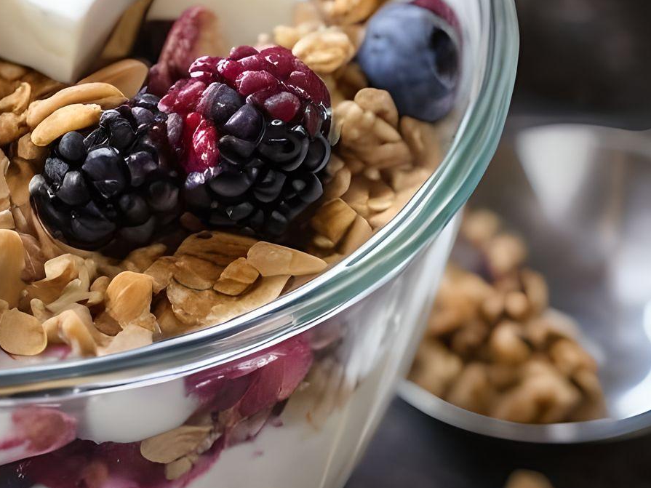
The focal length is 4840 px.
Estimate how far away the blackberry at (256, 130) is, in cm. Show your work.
Edges: (250, 46), (252, 234)
True size ≈ 2.0 cm
Size in pixels = √((252 − 250)² + (234 − 46)²) = 188 px
Distance = focal length × true size ÷ size in pixels = 4840 × 2.0 ÷ 188 = 51.5 cm
